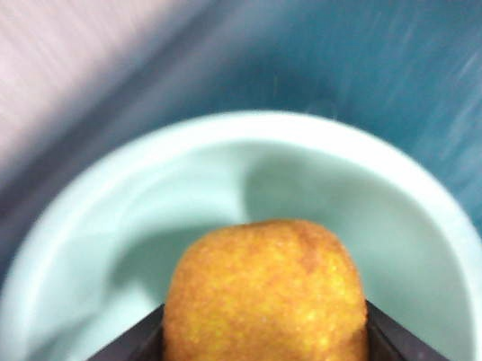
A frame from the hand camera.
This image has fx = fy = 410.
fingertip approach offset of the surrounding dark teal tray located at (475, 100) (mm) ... 62
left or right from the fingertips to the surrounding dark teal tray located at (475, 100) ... right
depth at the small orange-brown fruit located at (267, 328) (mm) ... 94
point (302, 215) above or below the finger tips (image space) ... above
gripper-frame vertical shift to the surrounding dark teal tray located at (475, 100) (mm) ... up: 57
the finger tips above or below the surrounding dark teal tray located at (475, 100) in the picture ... below
